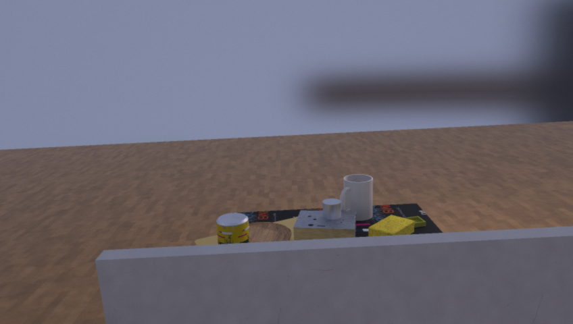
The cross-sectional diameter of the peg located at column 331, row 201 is 4.6 centimetres.
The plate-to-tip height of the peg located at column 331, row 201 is 3.8 centimetres.
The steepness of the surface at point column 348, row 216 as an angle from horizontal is 0°.
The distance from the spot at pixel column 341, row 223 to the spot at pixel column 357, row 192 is 13.4 centimetres.
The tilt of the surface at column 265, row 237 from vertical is 90°.
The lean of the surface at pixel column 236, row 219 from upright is 88°.
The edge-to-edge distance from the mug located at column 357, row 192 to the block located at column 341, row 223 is 2.3 centimetres.
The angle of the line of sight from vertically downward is 76°.
